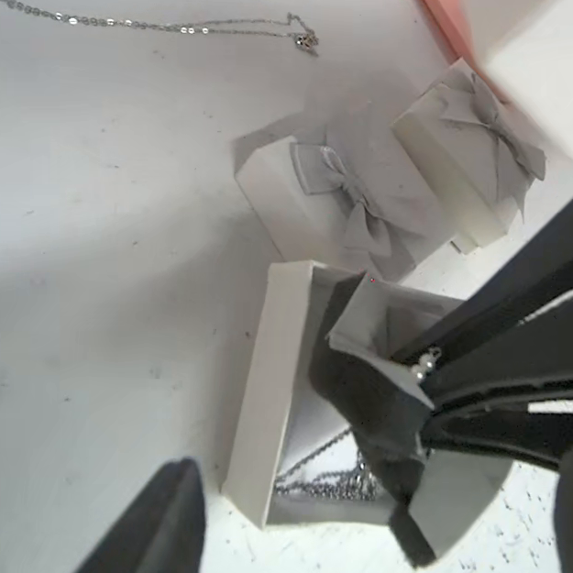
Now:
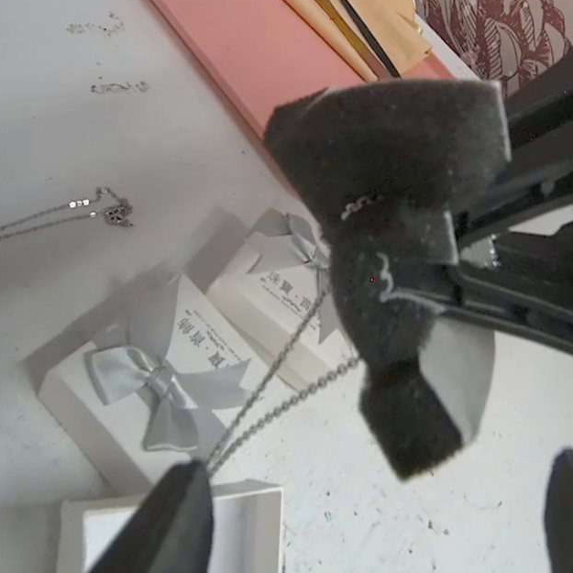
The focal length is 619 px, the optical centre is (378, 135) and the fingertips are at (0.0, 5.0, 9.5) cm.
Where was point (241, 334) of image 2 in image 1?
[421, 173]
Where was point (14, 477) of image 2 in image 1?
[214, 240]
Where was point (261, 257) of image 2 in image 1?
[446, 105]
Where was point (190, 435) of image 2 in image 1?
[380, 241]
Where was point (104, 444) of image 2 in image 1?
[301, 229]
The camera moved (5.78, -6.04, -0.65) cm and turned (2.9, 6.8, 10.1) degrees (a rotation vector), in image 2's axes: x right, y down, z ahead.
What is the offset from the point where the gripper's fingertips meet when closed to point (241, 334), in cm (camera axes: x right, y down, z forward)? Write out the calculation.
In image 1: (421, 173)
Lens distortion: small, but non-square pixels can throw off triangulation
Depth: about 31.6 cm
Right of the camera: about -7.0 cm
Down from the camera: about 9.5 cm
From the fingertips = (right, down, depth) - fingertips = (-7.0, 9.5, 31.6) - (0.0, 5.0, 9.5) = (-7.0, 4.5, 22.1) cm
If I closed now, would that point be between the fingertips? no
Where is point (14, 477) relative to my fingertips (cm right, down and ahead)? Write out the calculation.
In image 1: (214, 240)
Lens distortion: small, but non-square pixels can throw off triangulation
Depth: about 24.2 cm
Right of the camera: about -14.3 cm
Down from the camera: about 12.5 cm
From the fingertips = (right, down, depth) - fingertips = (-14.3, 12.5, 24.2) - (0.0, 5.0, 9.5) = (-14.3, 7.5, 14.7) cm
If I closed now, would that point be between the fingertips? no
